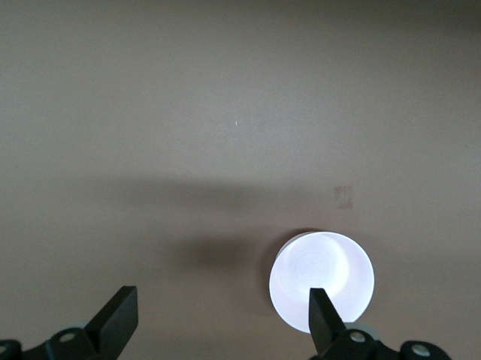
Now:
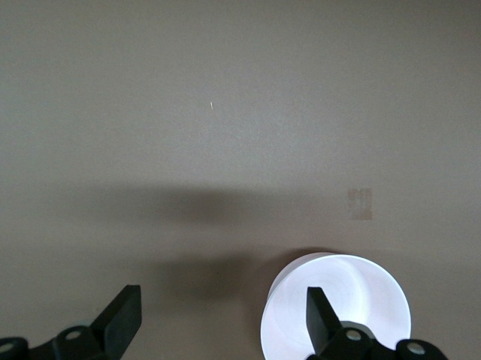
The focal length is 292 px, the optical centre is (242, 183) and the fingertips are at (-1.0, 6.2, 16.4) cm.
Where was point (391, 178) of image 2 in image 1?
[367, 178]
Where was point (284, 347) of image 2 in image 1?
[286, 300]
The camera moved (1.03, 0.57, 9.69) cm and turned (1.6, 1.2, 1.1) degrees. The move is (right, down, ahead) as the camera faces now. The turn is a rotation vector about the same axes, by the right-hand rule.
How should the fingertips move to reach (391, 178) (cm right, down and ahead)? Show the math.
In image 1: (367, 178)
Lens distortion: small
Without the rotation = (367, 178) rotated by (-1.6, -1.2, -1.1) degrees = (360, 184)
Shift in x = 360 - 391 = -31 px
Pixels from centre = 360 - 242 = 118 px
Depth = (focal length * move right - pixels from centre * move ahead) / shift = (292 * 1.03 - 118 * 9.69) / (-31) = (300.76 - 1143.42) / (-31) = -842.66 / (-31) = 27.2 cm
Right of the camera = (x - centre x) * depth / focal length = (391 - 242) * 27.2 / 292 = 13.9 cm
Down from the camera = (y - centre y) * depth / focal length = (178 - 183) * 27.2 / 292 = -0.5 cm
From the fingertips = (right, down, depth) - fingertips = (13.9, -0.5, 27.2) - (-1.0, 6.2, 16.4) = (14.9, -6.7, 10.8) cm
Would closing now pinch that exact spot? no
